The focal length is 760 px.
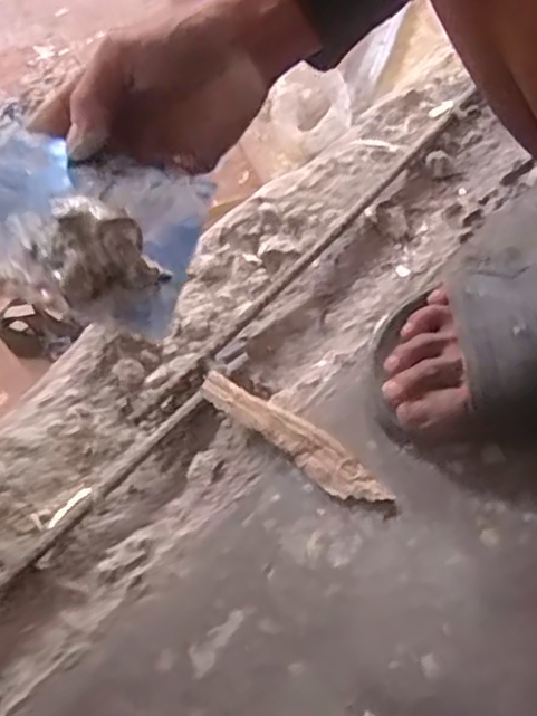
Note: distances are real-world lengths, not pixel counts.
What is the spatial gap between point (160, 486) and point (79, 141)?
0.251m

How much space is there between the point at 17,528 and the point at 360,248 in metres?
0.336

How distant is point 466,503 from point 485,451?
4.1 cm

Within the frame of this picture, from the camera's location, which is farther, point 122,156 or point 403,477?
point 403,477

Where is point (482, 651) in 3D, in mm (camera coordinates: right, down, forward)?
(132, 180, 489)

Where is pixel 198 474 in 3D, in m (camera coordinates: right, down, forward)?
(-0.048, 0.078, 0.521)

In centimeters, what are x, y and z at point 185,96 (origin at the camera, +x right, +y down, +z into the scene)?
(-4.4, -14.0, 39.5)

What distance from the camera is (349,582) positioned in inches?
19.73

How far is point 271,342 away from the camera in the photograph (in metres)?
0.579

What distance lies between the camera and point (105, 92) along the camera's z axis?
1.226 ft

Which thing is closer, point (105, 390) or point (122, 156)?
point (122, 156)

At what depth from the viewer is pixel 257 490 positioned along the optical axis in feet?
1.707

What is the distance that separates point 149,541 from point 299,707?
0.441 feet

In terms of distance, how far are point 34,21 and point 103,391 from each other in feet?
2.501

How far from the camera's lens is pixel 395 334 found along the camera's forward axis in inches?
21.94

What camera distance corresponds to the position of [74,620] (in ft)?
1.568

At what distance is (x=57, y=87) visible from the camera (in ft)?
3.165

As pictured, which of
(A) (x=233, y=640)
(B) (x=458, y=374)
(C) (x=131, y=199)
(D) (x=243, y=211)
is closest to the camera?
(C) (x=131, y=199)

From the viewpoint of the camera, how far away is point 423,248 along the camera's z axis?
2.017 feet

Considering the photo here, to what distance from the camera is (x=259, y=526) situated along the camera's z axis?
1.677ft

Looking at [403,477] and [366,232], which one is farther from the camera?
[366,232]

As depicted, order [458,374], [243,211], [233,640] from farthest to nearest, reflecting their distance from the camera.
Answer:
[243,211]
[458,374]
[233,640]

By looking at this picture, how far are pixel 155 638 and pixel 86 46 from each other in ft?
2.732
